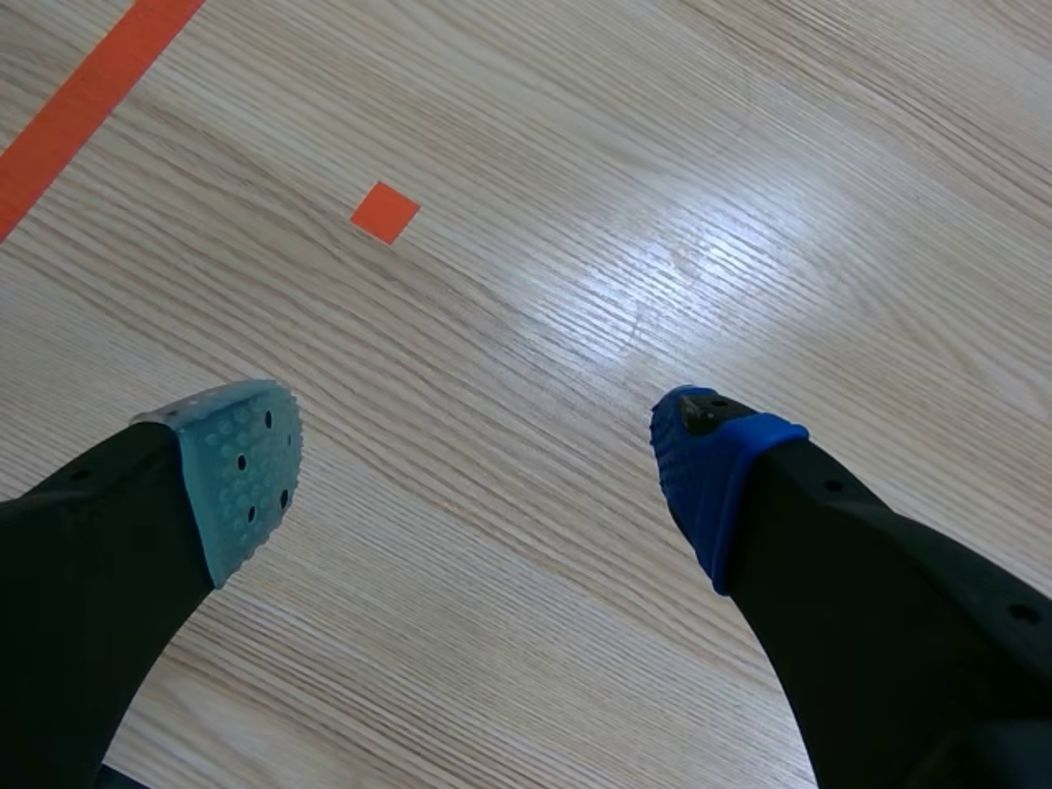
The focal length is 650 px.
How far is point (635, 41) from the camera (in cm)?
28.8
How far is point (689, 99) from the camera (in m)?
0.287
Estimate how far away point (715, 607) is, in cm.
25.1
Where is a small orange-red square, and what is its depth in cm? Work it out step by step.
Position in the image: (385, 212)
Edges: (370, 234), (399, 192)
Span in the image = sqrt((399 - 370)^2 + (234 - 192)^2) = 51 px
Physical span ≈ 2.1 cm
Distance from the camera = focal length * physical span / span in the image = 650 * 2.1 / 51 = 26.8 cm
